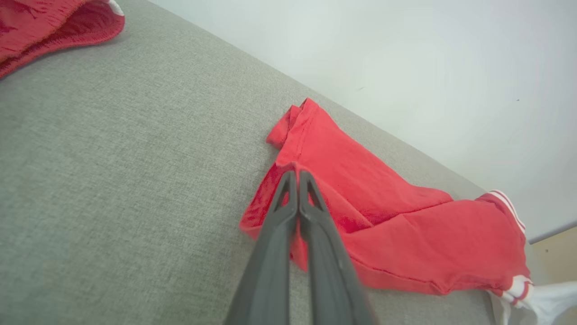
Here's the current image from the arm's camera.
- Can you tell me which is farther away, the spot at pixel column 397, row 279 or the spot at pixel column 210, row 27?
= spot at pixel column 210, row 27
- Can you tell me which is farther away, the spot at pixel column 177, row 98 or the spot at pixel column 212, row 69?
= spot at pixel column 212, row 69
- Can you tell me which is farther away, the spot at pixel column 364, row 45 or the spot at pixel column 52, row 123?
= spot at pixel column 364, row 45
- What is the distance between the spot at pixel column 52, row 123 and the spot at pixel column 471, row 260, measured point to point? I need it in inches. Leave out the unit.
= 14.8
